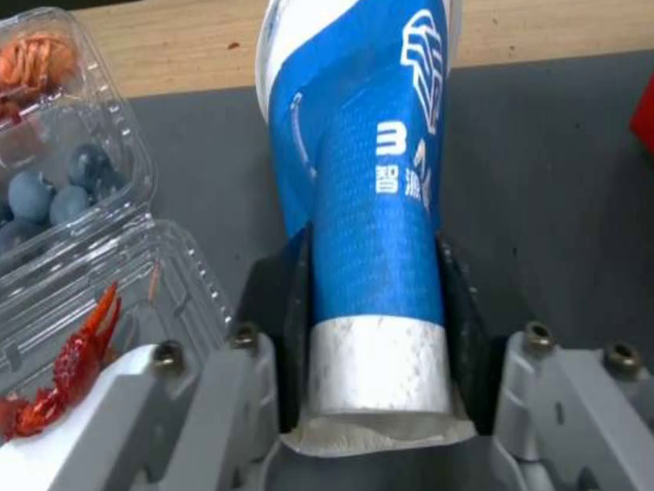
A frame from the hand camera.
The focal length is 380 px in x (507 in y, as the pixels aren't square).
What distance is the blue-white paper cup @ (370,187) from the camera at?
About 11.5 centimetres
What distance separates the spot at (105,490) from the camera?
About 6.3 centimetres
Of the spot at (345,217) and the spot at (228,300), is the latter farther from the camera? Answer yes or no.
Yes
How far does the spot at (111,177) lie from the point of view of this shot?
About 18.9 centimetres
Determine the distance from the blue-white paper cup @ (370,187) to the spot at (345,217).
About 1.0 centimetres
